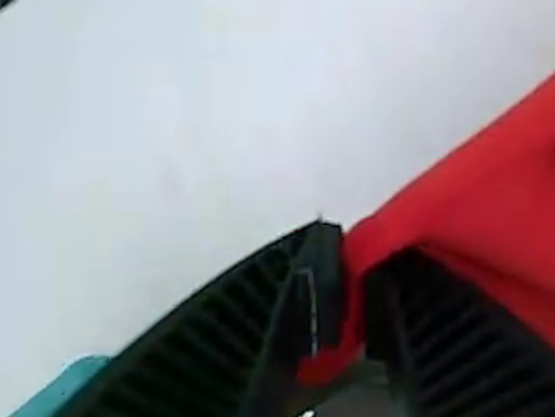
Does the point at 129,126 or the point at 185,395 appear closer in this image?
the point at 185,395

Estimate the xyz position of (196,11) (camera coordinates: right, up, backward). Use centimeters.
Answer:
(-3.9, 9.3, -39.8)

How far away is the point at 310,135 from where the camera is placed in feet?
1.174

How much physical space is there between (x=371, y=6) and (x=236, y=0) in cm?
7.0

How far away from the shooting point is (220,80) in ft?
1.265

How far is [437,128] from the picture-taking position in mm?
329

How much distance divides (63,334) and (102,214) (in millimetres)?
57

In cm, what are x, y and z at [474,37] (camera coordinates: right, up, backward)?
(7.9, 6.8, -32.7)

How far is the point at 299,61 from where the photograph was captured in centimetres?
36.6

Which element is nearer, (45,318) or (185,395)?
(185,395)

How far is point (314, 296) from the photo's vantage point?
0.405 ft

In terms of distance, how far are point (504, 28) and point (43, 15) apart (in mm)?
247

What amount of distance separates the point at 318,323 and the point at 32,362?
32.2 cm

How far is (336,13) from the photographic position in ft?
1.179

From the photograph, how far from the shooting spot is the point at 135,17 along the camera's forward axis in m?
0.416

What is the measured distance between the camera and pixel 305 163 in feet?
1.169

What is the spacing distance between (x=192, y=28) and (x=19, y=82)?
0.352 ft

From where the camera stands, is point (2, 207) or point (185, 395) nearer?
point (185, 395)

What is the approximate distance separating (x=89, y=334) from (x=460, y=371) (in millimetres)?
325

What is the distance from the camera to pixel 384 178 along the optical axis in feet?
1.103

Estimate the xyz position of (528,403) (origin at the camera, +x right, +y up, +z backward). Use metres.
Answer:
(0.027, -0.021, -0.092)
